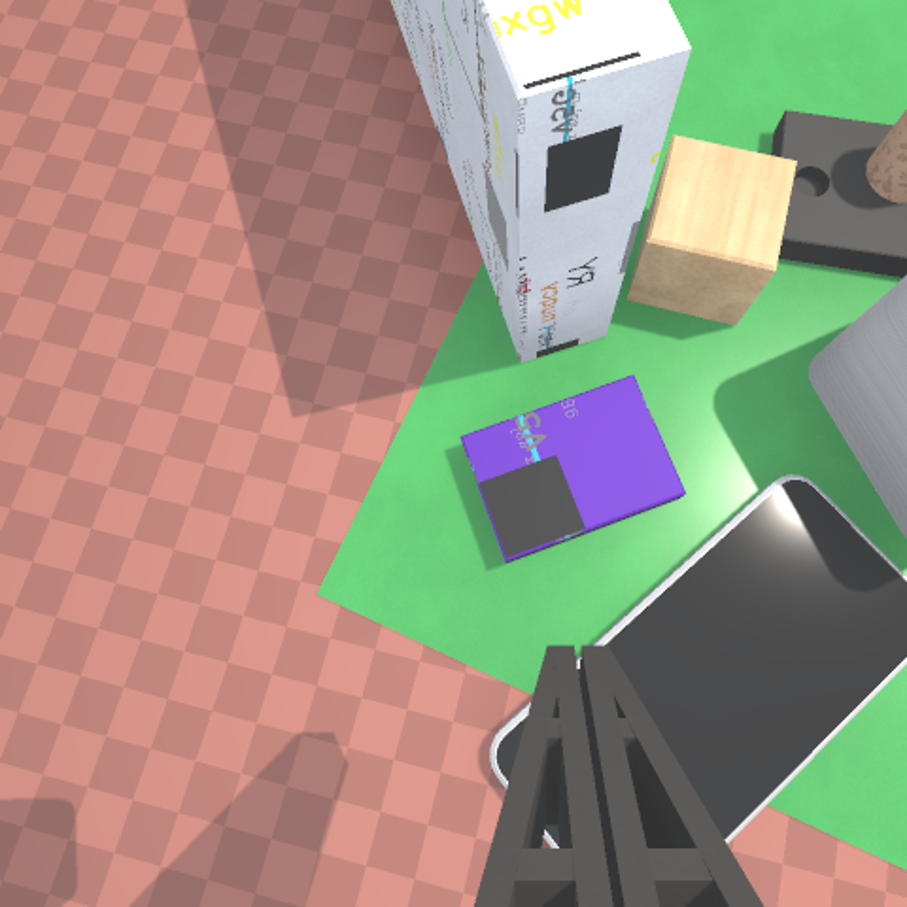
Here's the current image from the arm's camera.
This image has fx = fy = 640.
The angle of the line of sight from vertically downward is 15 degrees.
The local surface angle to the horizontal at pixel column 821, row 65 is 0 degrees.
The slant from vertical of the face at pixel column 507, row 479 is 90 degrees.
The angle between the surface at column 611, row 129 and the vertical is 0 degrees.
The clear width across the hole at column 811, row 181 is 1.3 cm.
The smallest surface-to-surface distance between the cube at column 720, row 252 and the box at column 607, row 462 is 3.3 cm.
